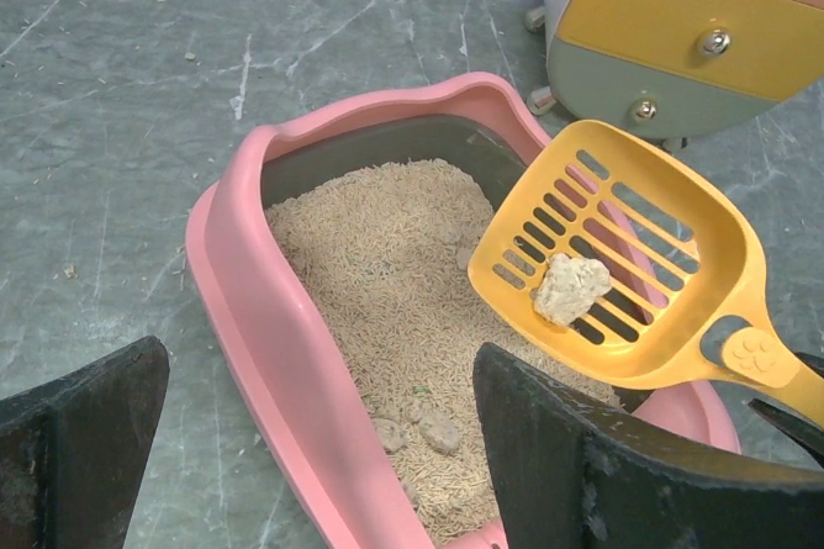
the yellow slotted scoop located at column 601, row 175 distance from fingertips	194 millimetres.
